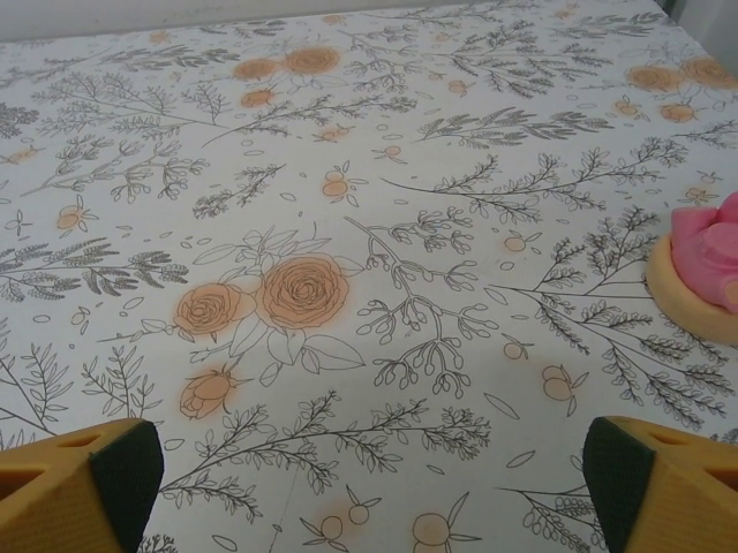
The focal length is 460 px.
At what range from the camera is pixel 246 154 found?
0.26 meters

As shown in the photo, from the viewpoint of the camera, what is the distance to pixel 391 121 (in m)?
0.27

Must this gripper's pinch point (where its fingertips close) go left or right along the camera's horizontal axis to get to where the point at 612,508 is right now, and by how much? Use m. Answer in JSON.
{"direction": "right", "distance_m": 0.045}

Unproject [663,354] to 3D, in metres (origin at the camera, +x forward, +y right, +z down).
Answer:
(0.170, 0.111, 0.030)

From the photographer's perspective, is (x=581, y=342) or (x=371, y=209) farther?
(x=371, y=209)

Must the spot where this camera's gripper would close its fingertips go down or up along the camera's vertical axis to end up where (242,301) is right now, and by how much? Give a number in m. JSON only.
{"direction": "up", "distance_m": 0.023}

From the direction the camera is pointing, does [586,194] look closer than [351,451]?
No

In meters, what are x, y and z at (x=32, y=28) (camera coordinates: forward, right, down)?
(0.421, -0.315, -0.231)

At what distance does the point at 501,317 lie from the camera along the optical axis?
0.18 meters

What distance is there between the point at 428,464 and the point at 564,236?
0.12 meters

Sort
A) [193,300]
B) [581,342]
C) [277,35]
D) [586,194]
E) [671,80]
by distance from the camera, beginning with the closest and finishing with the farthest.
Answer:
[581,342] < [193,300] < [586,194] < [671,80] < [277,35]

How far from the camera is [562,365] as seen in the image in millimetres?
169

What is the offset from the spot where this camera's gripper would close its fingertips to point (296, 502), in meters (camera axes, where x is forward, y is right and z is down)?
(0.052, -0.024, 0.039)

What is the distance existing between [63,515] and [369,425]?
10.5cm

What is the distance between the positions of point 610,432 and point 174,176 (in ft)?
0.79

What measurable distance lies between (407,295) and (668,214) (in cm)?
13.1

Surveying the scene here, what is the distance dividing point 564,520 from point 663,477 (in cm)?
8.2

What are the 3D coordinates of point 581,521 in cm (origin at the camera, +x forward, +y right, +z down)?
(13.8, 6.5, 7.5)

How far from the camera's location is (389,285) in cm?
19.7

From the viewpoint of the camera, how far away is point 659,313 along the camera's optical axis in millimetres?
181

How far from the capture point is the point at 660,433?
8.2 centimetres

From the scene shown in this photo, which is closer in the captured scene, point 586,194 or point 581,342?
point 581,342

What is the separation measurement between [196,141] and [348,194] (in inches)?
4.21

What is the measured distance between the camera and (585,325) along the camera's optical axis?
0.588 ft

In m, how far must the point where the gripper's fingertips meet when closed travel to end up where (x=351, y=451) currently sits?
0.07

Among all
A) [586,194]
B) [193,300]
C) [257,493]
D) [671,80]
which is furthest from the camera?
[671,80]

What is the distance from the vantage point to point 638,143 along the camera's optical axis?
0.25 meters
